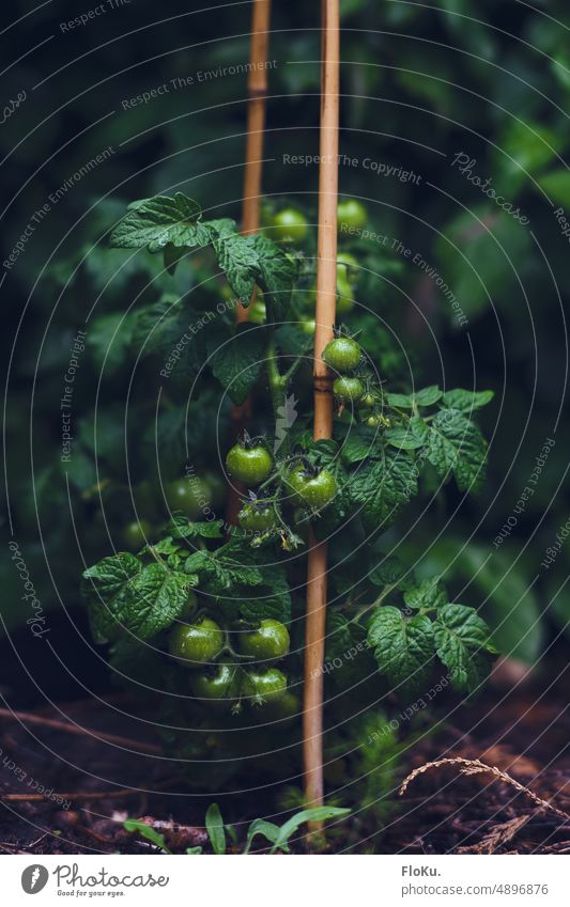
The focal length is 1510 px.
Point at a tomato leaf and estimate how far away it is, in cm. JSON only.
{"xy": [133, 596], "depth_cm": 78.3}
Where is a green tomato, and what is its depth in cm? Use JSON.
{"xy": [196, 642], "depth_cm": 79.6}
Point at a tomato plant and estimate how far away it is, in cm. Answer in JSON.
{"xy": [283, 487], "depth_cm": 81.1}
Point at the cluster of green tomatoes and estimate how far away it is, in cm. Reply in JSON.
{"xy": [235, 665], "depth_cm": 80.8}
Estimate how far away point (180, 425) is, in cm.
91.3
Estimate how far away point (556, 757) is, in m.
0.93
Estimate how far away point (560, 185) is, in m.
1.04
